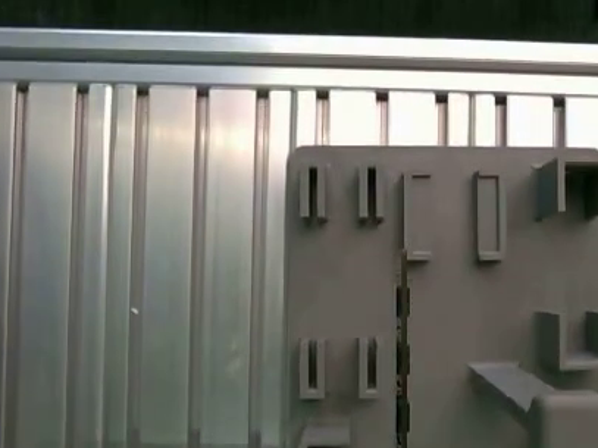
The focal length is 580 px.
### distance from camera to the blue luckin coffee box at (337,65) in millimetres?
no blue luckin coffee box visible

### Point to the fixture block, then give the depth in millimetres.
(454,316), 365 mm

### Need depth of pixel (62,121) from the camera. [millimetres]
approx. 404 mm

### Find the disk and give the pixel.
not in this picture

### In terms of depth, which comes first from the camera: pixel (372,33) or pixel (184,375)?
pixel (184,375)

